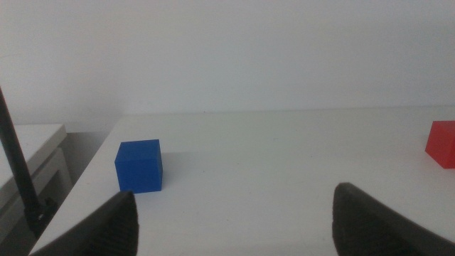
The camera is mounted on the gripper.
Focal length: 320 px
Input: If I'm facing the camera, should I look to my right or left of the blue cube at 138,159 to find the red cube at 439,148?
Output: left
Input: Would tapping the red cube at 439,148 from the right move it closer to the middle of the image?
Output: yes
